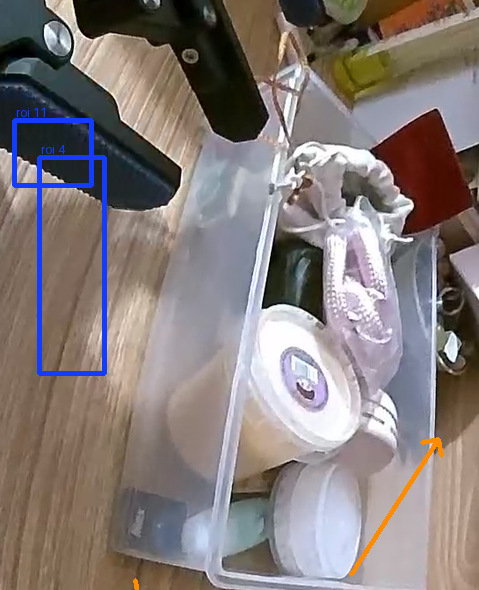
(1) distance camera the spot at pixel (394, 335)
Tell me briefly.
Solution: 25.2 centimetres or so.
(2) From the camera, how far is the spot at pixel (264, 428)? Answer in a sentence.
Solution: The camera is 19.9 centimetres from the spot at pixel (264, 428).
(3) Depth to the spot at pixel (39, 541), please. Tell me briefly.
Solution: Looks like 19.0 centimetres.
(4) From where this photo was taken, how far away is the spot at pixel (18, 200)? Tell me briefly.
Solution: Somewhere near 22.7 centimetres.
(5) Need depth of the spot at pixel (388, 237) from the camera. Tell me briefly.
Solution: 29.3 centimetres, roughly.
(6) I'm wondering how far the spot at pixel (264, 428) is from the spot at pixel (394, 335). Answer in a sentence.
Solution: I'd say 8.9 centimetres.
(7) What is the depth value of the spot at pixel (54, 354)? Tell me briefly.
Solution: About 22.2 centimetres from the camera.
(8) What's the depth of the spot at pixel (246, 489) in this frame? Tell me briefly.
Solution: 26.0 centimetres.
